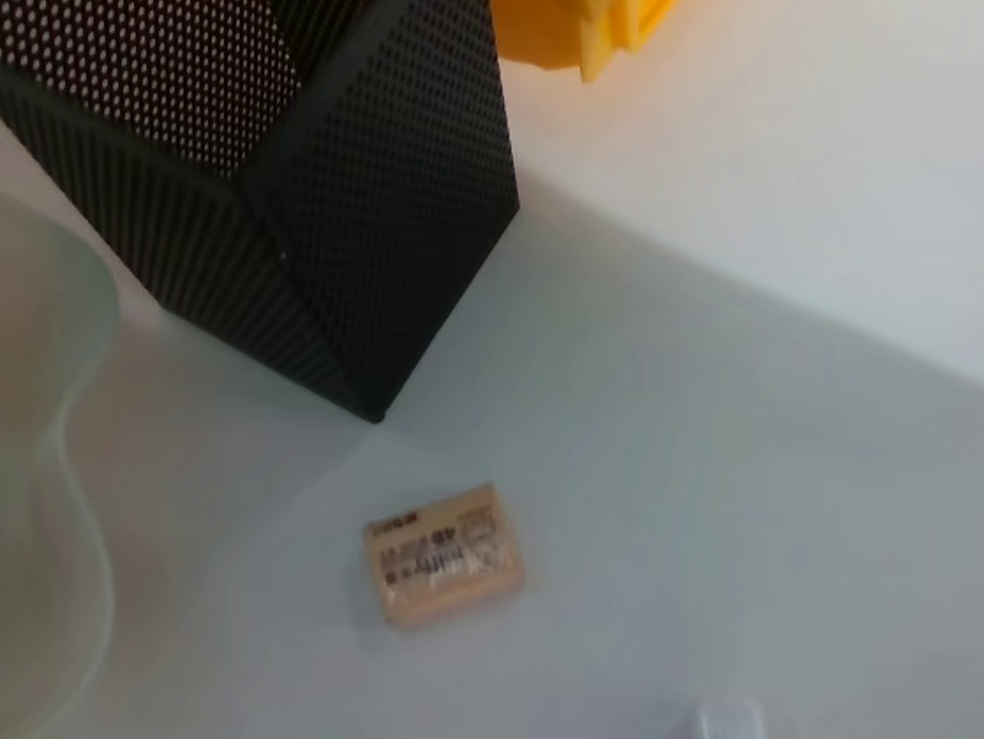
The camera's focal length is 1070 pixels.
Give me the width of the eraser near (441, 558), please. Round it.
3 cm

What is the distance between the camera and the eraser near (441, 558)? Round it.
24 cm

